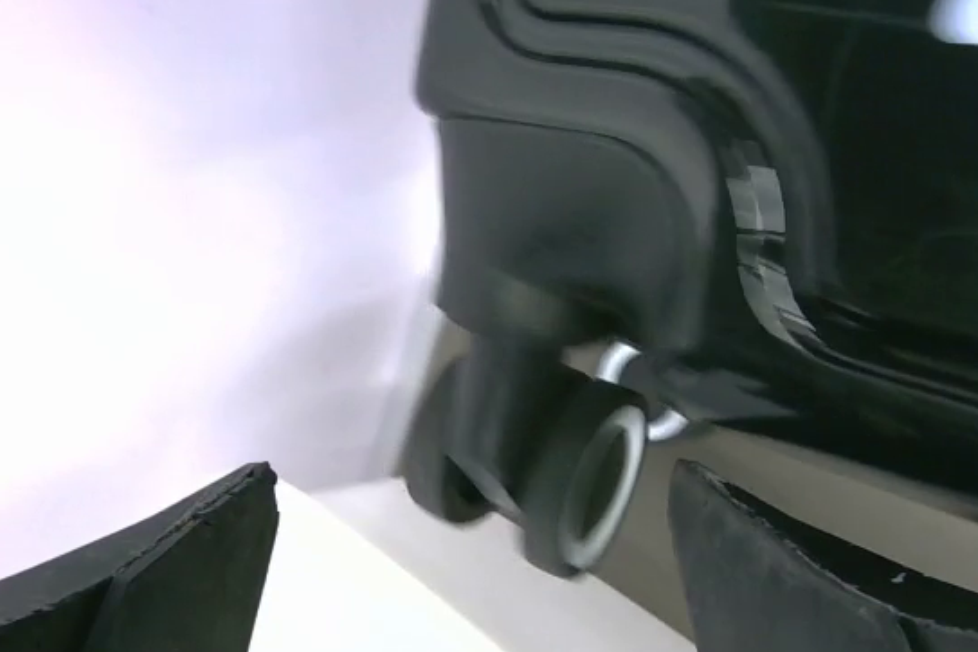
1. I need the distance between the fingertips and the black wheel @ (577, 489). In m, please. Return JSON.
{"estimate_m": 0.034}
